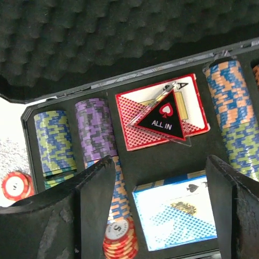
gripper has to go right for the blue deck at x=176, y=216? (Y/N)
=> Y
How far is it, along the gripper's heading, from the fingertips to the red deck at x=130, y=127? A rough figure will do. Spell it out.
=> Three inches
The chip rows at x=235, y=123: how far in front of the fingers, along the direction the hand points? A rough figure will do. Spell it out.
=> Three inches
